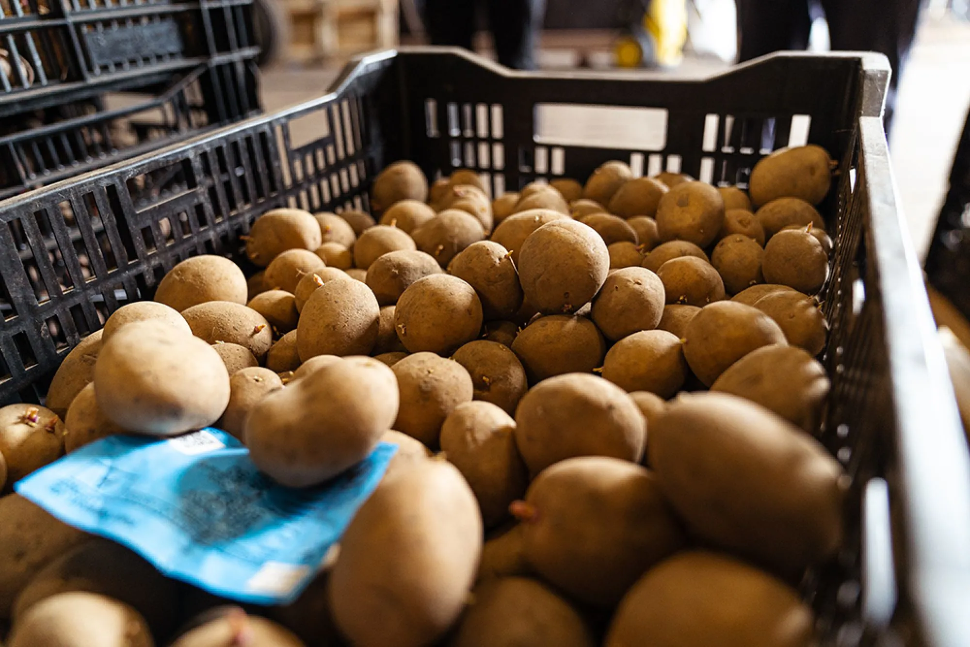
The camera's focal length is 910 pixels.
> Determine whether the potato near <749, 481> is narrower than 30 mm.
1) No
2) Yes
1
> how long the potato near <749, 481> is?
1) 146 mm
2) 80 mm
2
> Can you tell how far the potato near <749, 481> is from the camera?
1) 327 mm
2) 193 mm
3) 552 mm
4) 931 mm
1
